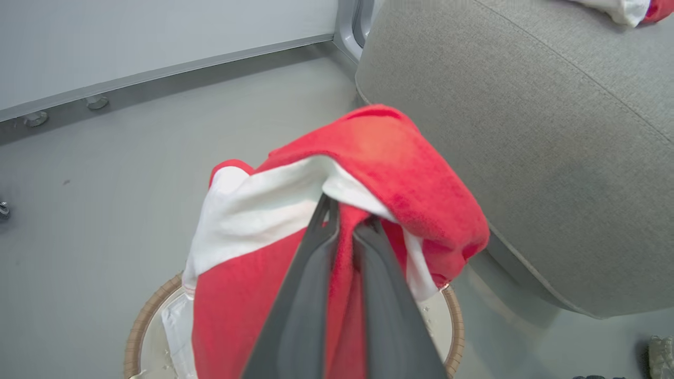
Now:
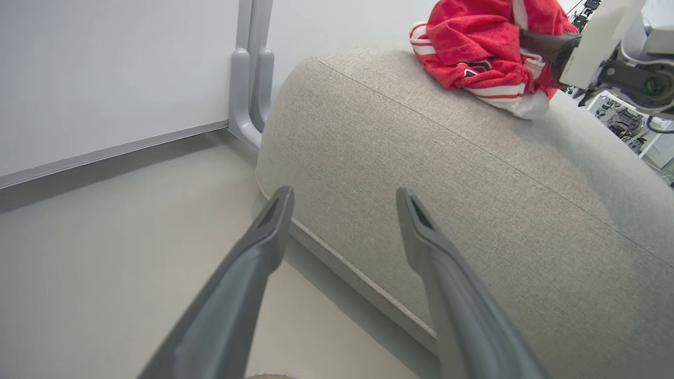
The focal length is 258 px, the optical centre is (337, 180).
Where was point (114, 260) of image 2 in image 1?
[253, 131]
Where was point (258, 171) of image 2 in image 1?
[358, 75]
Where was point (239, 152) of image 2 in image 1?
[339, 64]
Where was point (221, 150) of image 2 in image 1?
[324, 62]
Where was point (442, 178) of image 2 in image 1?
[515, 78]
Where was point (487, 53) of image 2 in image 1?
out of view
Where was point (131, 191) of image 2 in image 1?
[260, 87]
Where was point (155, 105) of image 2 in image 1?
[281, 15]
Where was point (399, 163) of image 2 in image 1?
[480, 64]
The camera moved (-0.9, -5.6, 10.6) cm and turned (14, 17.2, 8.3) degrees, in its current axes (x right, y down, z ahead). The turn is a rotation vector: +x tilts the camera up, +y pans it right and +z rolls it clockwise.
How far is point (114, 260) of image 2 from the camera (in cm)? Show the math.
In image 1: (253, 131)
Lens distortion: too large to triangulate
Estimated depth ≈ 35.5 cm
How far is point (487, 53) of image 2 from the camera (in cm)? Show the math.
In image 1: out of view, so can't triangulate
Estimated depth ≈ 25.7 cm
